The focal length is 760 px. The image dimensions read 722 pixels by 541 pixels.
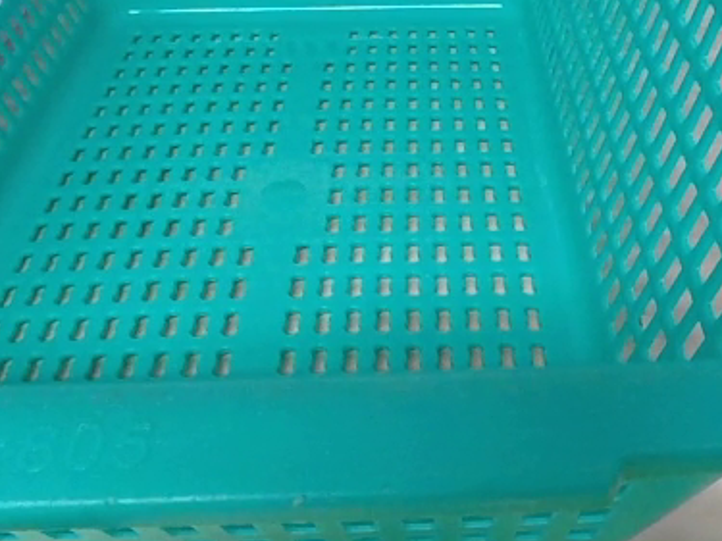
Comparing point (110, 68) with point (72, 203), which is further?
point (110, 68)

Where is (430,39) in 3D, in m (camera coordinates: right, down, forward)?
(0.032, -0.103, 0.351)

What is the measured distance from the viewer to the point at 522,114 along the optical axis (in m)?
0.302

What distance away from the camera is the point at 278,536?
0.453ft

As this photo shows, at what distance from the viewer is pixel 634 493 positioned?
0.388ft

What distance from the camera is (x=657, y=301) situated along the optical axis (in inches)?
6.91

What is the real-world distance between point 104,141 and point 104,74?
0.050 metres

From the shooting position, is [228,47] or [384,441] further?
[228,47]

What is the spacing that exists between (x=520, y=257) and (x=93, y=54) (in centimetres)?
21.5

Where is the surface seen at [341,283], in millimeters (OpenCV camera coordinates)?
(-5, 5, 240)

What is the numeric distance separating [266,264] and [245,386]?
0.171 meters

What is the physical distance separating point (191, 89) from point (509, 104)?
13.2cm

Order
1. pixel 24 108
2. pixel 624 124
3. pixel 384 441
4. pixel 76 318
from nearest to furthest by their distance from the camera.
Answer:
pixel 384 441
pixel 624 124
pixel 76 318
pixel 24 108

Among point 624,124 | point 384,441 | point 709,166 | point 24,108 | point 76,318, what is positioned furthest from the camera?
point 24,108

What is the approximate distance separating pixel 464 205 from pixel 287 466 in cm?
19.8

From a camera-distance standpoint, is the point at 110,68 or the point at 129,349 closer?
the point at 129,349

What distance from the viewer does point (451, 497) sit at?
0.073 metres

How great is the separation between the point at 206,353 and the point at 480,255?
0.090 metres

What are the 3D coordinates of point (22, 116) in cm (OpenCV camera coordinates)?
(-12.4, -5.6, 30.3)

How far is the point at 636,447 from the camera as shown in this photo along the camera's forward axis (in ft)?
0.238

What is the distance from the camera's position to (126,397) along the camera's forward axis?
81 mm

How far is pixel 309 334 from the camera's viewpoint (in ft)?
0.740

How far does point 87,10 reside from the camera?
36.0 centimetres
